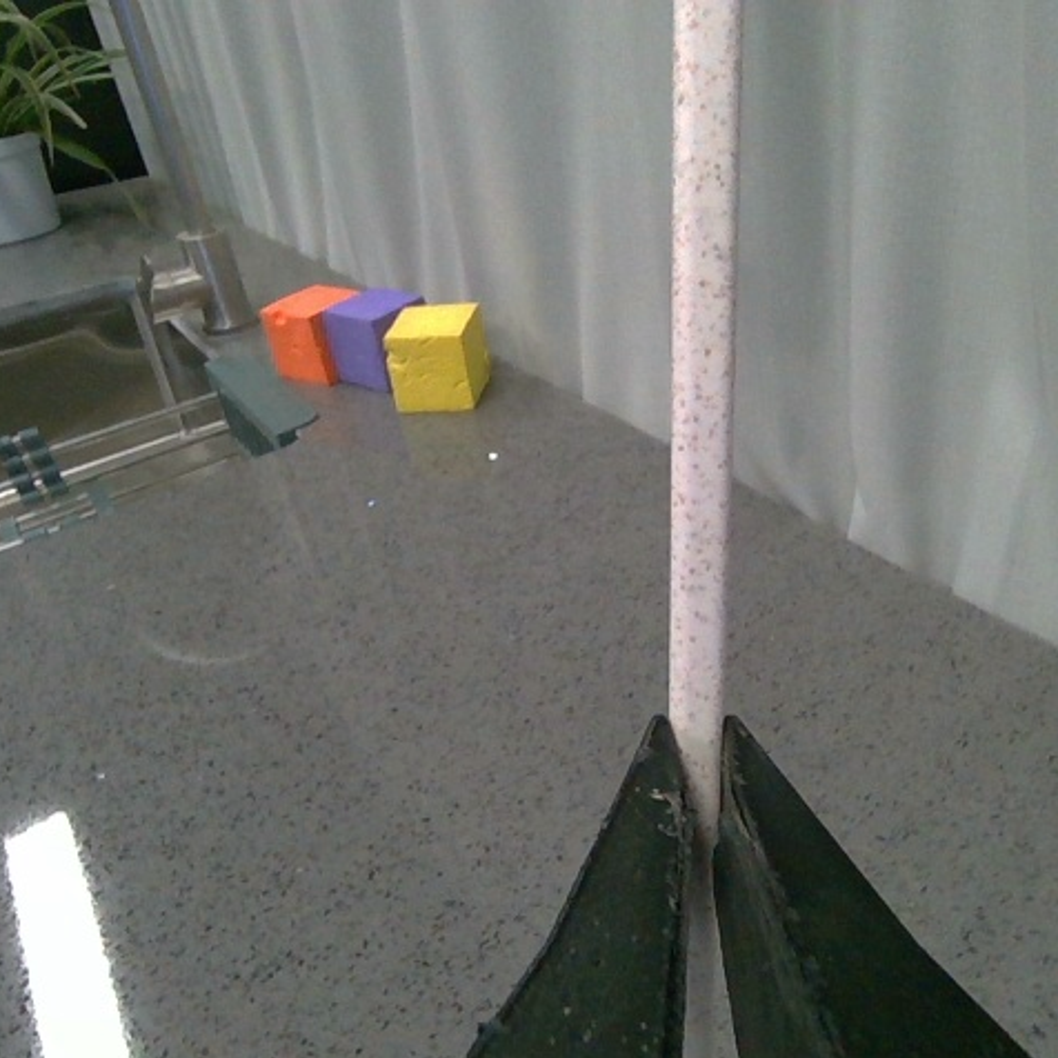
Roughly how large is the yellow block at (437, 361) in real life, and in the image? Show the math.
Physical size: about 7.9 cm
Edge pixels: (435, 304), (440, 409)
Size in the image = sqrt((440 - 435)^2 + (409 - 304)^2) = 105 px
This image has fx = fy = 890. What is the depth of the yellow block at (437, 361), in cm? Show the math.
Depth = focal length * physical size / size in the image = 890 * 7.9 / 105 = 67.0 cm
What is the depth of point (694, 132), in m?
0.074
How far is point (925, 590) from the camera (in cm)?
44.4
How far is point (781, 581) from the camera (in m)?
0.461
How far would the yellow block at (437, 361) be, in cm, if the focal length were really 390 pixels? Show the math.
Depth = focal length * physical size / size in the image = 390 * 7.9 / 105 = 29.3 cm
